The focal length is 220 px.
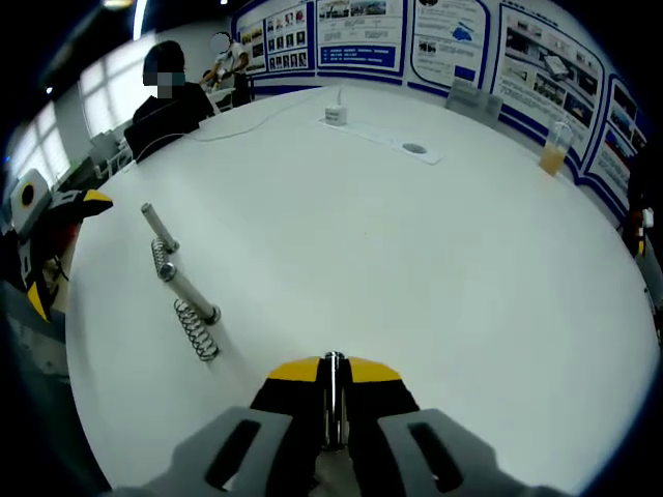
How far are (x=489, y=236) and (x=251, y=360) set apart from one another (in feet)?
0.792

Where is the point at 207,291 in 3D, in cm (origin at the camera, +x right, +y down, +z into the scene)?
(-10.0, 2.8, 15.0)

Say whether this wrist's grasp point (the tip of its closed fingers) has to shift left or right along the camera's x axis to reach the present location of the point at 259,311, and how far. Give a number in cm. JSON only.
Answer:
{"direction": "left", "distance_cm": 5.6}

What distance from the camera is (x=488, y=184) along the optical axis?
257mm

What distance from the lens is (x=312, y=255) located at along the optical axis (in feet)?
0.566

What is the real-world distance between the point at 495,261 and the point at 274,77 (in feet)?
12.403

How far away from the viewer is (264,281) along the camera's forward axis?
0.157 m

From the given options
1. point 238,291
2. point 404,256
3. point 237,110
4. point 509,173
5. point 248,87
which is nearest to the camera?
point 238,291

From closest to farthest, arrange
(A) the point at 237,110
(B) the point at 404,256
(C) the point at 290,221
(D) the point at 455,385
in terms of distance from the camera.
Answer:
(D) the point at 455,385 < (B) the point at 404,256 < (C) the point at 290,221 < (A) the point at 237,110

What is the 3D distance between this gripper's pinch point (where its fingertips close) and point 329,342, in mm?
11

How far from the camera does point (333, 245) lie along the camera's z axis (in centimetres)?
17.9

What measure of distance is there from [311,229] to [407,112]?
531 mm

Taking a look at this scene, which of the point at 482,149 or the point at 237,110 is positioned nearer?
the point at 482,149

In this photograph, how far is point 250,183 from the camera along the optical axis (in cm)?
24.3

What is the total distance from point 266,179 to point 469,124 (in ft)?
2.146

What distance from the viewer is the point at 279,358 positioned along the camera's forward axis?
0.399 ft

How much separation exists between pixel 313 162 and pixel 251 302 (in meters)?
0.205

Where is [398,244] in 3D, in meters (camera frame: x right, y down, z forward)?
(0.053, -0.009, 0.180)

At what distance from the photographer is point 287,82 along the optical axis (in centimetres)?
239.7

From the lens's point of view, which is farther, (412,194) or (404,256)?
(412,194)

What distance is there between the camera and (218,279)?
15.8 cm

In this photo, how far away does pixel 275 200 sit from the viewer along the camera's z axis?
219 mm

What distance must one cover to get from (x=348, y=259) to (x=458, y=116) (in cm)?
75.6

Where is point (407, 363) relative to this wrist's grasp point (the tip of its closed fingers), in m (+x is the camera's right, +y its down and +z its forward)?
(0.041, 0.005, -0.007)

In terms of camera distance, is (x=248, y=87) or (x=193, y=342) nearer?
(x=193, y=342)

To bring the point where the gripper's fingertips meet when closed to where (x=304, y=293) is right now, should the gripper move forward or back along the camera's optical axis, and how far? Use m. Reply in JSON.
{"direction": "forward", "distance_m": 0.026}

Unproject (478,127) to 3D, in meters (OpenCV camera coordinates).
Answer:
(0.456, -0.408, 0.498)
